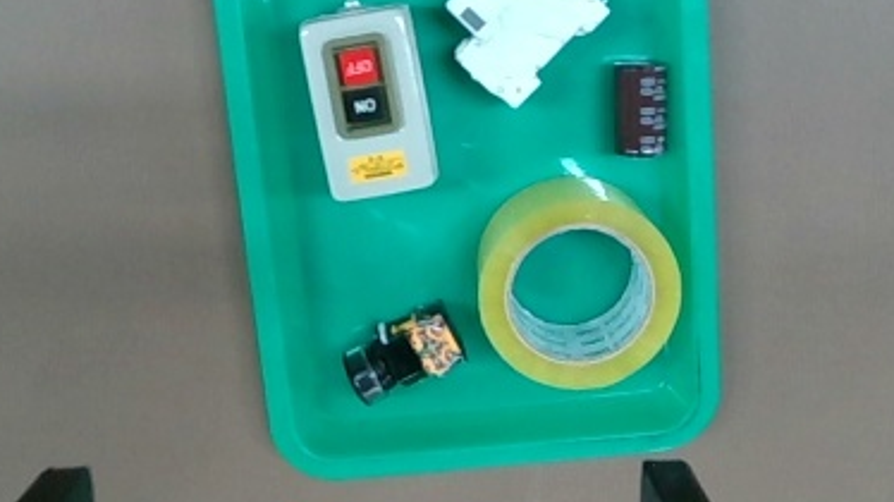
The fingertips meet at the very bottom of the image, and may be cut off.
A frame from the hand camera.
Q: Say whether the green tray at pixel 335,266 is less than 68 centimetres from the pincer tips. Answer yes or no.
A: Yes.
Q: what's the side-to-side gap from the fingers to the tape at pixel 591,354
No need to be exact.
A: Right by 10 centimetres.
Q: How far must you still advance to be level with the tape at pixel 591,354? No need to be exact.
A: 35 centimetres.
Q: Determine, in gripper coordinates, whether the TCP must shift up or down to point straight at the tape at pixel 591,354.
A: Down.
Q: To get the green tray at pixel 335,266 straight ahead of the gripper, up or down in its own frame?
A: Down.
